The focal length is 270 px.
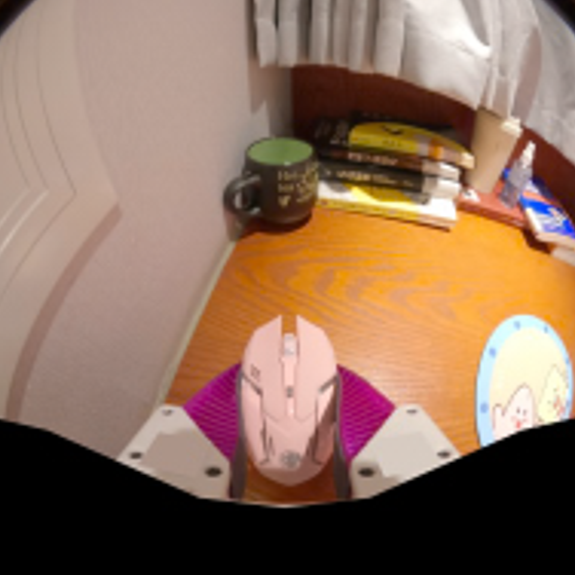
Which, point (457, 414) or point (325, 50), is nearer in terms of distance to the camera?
point (457, 414)

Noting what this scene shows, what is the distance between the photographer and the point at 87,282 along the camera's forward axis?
12.2cm

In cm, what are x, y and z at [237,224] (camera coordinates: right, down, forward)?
(-6.4, -7.9, 32.9)

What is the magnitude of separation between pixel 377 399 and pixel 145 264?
0.17 meters

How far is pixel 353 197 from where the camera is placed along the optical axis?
0.35m

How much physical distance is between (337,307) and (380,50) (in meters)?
0.28

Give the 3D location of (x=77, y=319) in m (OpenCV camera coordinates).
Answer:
(-0.119, 0.021, 0.117)

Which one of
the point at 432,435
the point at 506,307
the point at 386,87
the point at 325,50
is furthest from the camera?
the point at 386,87

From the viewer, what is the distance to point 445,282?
285mm

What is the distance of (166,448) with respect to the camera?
74mm

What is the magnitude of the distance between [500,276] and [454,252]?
0.272 feet

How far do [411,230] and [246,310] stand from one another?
24.5 cm

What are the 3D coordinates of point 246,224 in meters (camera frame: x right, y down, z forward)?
(-0.055, -0.083, 0.347)

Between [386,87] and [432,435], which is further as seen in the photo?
[386,87]

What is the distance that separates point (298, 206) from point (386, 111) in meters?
0.31

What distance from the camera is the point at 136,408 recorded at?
179mm

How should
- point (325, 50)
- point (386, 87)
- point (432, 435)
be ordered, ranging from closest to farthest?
point (432, 435), point (325, 50), point (386, 87)

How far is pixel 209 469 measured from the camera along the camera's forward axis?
0.07 m

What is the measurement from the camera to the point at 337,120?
417 millimetres

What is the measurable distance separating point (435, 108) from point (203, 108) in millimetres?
439

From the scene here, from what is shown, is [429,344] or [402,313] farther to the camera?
[402,313]

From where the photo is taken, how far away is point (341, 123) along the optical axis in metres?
0.40

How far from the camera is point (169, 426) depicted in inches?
3.43
